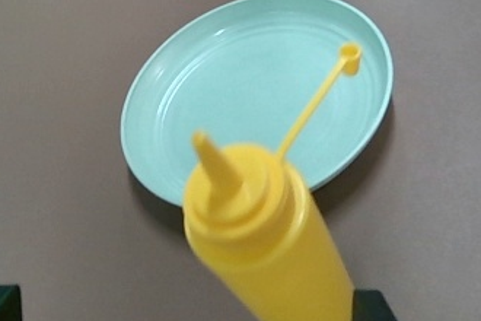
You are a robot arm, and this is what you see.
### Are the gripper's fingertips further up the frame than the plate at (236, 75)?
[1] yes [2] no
[2] no

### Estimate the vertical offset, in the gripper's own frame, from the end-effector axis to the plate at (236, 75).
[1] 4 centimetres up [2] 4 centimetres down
[1] 4 centimetres up

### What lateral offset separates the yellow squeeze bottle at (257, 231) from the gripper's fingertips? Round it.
2 centimetres right

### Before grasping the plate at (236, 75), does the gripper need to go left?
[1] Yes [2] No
[2] No

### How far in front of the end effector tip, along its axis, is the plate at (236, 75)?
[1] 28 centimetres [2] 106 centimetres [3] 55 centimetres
[1] 28 centimetres

